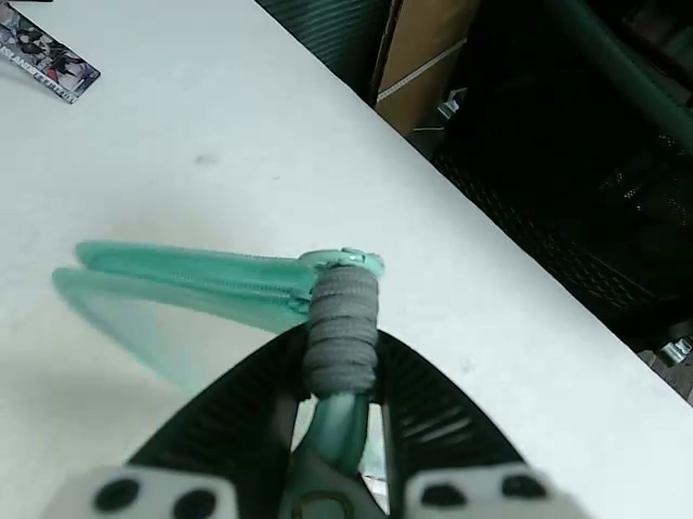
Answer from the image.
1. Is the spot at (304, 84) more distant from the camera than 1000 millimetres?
no
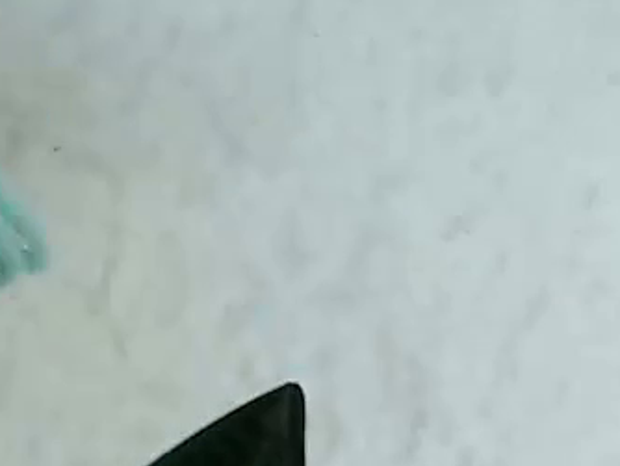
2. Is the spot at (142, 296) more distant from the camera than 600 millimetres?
no
